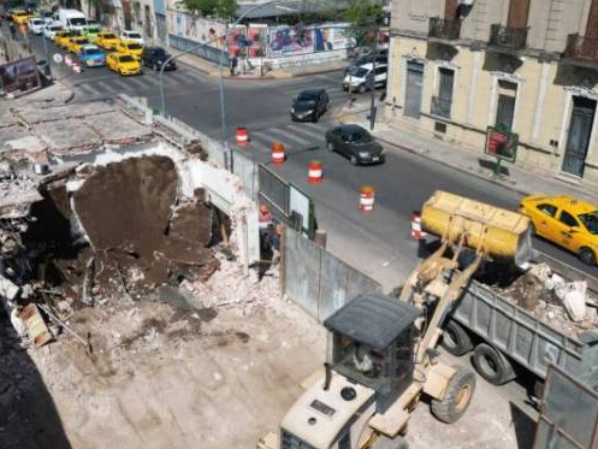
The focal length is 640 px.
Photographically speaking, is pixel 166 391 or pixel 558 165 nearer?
pixel 166 391

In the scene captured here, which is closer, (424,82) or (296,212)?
(296,212)

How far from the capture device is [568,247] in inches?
754

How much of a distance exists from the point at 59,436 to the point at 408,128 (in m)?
24.0

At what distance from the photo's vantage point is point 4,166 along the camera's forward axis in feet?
53.9

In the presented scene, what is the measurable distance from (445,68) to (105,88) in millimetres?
22402

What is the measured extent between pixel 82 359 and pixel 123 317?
1694 millimetres

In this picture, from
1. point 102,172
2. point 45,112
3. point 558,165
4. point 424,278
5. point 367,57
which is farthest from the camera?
point 367,57

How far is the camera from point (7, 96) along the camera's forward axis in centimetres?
2892

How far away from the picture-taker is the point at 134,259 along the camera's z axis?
56.5ft

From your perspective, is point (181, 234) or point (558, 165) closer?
point (181, 234)

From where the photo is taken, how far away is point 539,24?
2460 cm

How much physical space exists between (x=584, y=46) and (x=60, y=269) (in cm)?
1908

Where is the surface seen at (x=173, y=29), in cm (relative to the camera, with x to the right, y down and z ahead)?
(-1052, -1637, 5314)

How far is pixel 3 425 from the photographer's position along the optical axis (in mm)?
12434

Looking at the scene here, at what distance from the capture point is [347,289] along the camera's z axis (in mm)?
14616

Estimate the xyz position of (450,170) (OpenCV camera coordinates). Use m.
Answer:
(6.42, -2.29, 27.08)

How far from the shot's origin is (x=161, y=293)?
16575mm

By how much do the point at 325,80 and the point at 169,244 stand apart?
91.3 ft

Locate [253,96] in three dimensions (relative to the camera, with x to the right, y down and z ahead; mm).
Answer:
(-2805, -7808, 38850)

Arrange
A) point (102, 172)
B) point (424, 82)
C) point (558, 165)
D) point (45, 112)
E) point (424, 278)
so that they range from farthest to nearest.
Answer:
point (424, 82) → point (558, 165) → point (45, 112) → point (102, 172) → point (424, 278)

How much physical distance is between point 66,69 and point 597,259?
40.0 m

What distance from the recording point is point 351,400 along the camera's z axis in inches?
391
